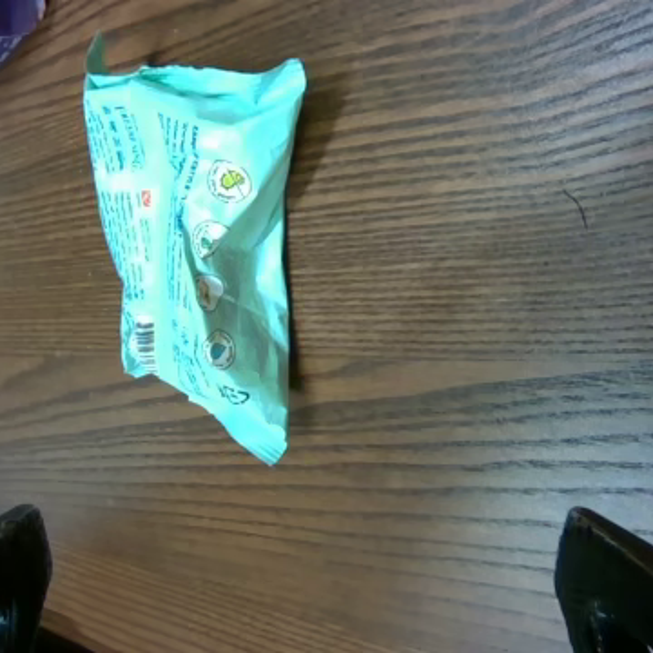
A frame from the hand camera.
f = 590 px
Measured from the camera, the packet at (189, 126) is 0.159 metres away.
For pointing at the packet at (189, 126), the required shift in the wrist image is up.
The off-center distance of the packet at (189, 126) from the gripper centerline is 0.030 metres left.
